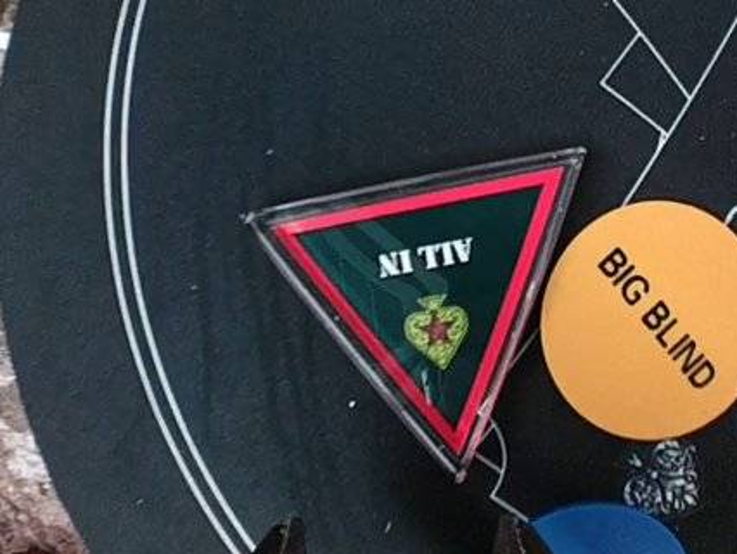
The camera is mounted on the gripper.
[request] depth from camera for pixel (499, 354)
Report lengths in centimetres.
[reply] roughly 11.7 cm
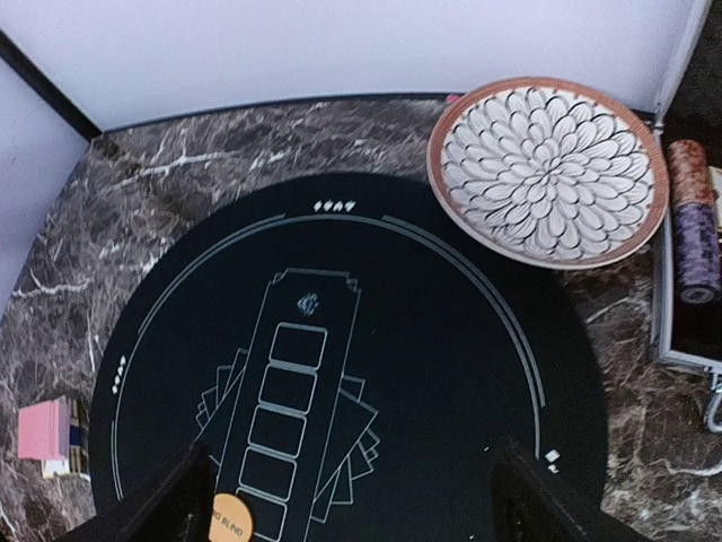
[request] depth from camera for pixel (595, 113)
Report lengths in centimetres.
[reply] roughly 29.1 cm
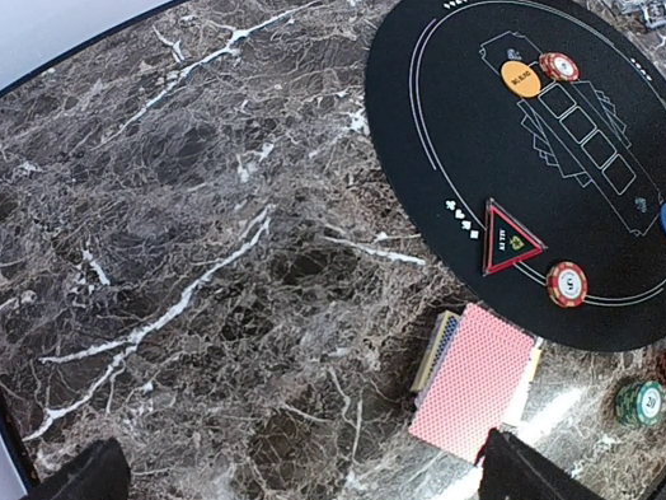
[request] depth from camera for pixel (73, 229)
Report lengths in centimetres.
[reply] roughly 33.1 cm
